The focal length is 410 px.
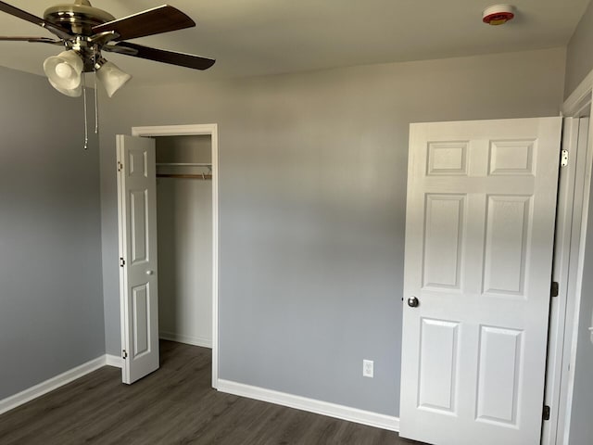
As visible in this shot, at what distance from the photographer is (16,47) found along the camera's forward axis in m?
2.54

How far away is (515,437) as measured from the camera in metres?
2.49

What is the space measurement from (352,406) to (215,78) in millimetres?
2694

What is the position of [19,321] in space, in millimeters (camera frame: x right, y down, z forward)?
(-2109, 752, 3131)

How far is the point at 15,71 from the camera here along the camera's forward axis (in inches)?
119

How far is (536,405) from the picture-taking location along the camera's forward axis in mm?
2432

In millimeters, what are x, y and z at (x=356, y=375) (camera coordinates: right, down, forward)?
(434, 1114, 2984)

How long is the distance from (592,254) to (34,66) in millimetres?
3580

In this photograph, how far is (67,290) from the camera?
349 centimetres

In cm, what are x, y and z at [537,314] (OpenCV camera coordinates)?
(141, 54, 239)

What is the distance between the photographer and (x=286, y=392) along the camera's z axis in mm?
3217

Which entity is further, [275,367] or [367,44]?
[275,367]

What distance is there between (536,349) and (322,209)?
1587 millimetres

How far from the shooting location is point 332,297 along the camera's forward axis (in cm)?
301

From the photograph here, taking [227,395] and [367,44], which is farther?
[227,395]

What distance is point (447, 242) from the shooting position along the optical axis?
2.55 metres

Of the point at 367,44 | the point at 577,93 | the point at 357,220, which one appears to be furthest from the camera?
the point at 357,220

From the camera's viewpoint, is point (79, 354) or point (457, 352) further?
point (79, 354)

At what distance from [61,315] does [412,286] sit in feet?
9.38

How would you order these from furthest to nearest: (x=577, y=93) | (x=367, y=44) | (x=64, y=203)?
(x=64, y=203) > (x=367, y=44) > (x=577, y=93)

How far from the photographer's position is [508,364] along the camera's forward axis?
8.11ft

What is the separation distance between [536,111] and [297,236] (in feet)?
5.68

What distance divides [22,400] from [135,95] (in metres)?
2.61
